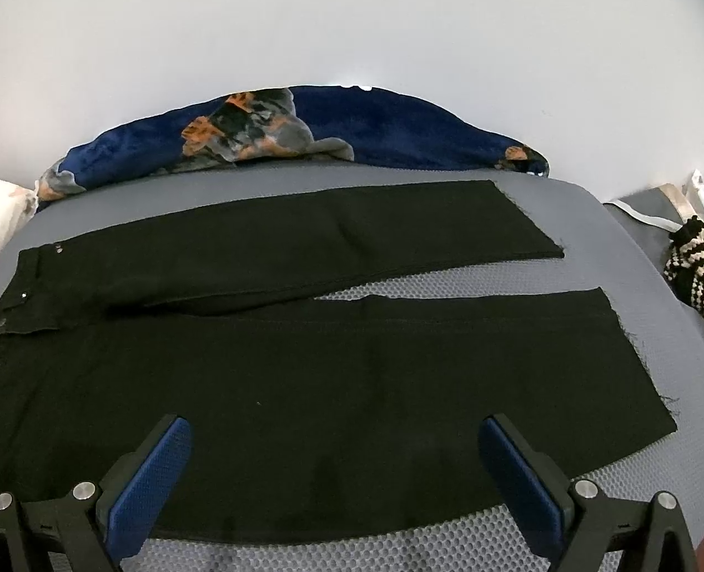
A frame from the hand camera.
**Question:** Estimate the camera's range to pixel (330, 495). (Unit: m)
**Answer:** Approximately 0.190 m.

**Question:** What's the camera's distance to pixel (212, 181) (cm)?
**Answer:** I'd estimate 50.7 cm.

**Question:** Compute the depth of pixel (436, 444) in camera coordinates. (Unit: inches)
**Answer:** About 8.6 in from the camera.

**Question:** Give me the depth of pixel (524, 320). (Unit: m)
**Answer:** The depth is 0.305 m.

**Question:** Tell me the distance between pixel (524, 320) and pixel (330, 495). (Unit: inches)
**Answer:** Roughly 9.4 in in a straight line.

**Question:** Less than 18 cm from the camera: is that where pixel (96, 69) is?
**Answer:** no

